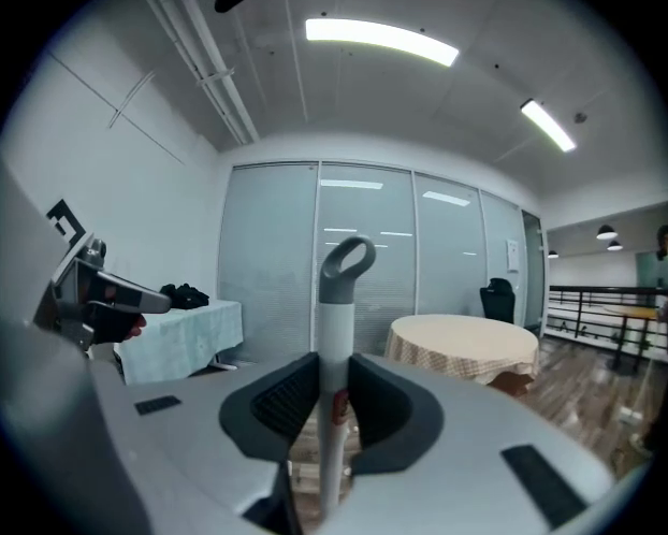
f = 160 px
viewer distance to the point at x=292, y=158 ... 163cm
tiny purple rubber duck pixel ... Can't see any tiny purple rubber duck
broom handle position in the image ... x=332, y=349
